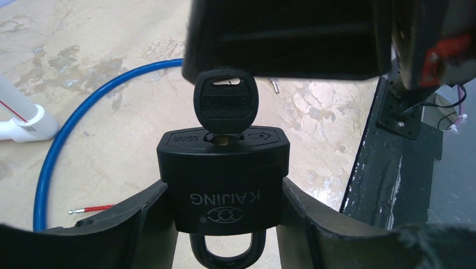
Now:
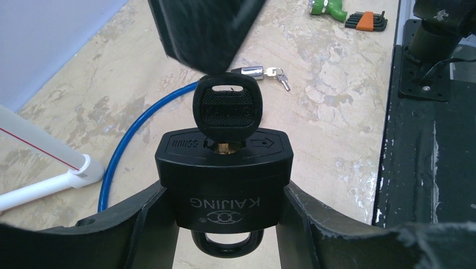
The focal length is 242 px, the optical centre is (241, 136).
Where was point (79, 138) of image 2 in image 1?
[32, 84]
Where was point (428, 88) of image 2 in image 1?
[402, 124]
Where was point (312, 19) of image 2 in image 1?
hidden
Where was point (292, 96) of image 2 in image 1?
[280, 99]
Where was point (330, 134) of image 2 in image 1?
[308, 146]
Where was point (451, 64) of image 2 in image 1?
[424, 107]
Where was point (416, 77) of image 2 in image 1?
[394, 112]
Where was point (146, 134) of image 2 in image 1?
[117, 100]
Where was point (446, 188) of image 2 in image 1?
[400, 219]
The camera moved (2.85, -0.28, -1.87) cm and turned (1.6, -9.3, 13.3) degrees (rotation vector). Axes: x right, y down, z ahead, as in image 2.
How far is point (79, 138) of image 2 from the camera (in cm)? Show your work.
Match in image 1: (32, 84)
Lens distortion: small
With the camera's turn undone = (32, 84) rotated by (-1.6, 9.3, -13.3) degrees = (88, 136)
Disparity in x = 88 - 79 = 9 px, too small to triangulate
Estimated depth: about 44.8 cm
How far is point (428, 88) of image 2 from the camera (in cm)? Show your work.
Match in image 1: (402, 124)
Lens distortion: small
With the camera's turn undone = (402, 124) rotated by (-1.6, 9.3, -13.3) degrees = (457, 83)
Disparity in x = 457 - 428 = 29 px
Pixels from centre = 457 - 241 = 216 px
Depth = (focal length * move right - pixels from centre * move ahead) / disparity = (242 * 2.85 - 216 * (-1.87)) / 29 = (689.7 - (-403.92)) / 29 = 1093.62 / 29 = 37.7 cm
